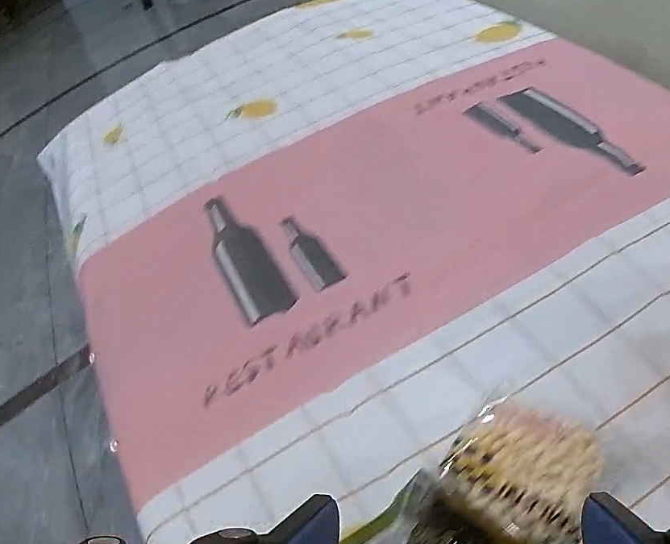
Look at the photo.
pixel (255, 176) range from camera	570 mm
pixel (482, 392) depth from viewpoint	344 mm
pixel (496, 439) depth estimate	297 mm
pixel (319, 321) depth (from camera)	416 mm
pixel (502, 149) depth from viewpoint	504 mm
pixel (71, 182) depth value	701 mm
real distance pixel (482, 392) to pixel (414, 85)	388 mm
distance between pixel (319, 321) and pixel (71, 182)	456 mm
